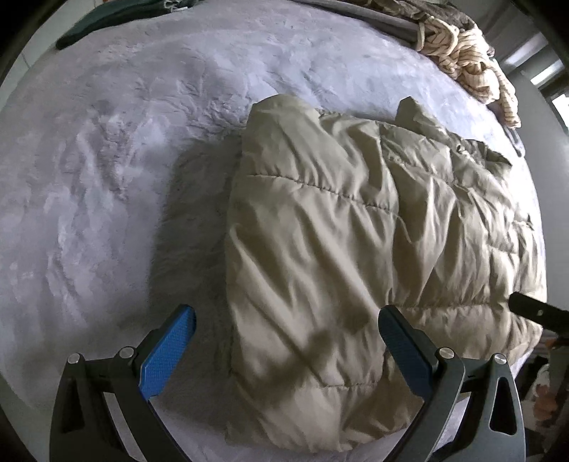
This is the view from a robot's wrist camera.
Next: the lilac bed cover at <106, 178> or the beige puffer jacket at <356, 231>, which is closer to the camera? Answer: The beige puffer jacket, it seems.
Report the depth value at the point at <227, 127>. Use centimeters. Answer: The depth is 17.7 centimeters.
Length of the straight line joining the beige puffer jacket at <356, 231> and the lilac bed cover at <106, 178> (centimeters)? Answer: Roughly 20.9 centimeters.
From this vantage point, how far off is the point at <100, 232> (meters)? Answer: Looks like 0.132 meters.
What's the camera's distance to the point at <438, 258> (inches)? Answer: I'd say 4.9 inches.
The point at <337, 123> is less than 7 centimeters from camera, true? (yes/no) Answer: no
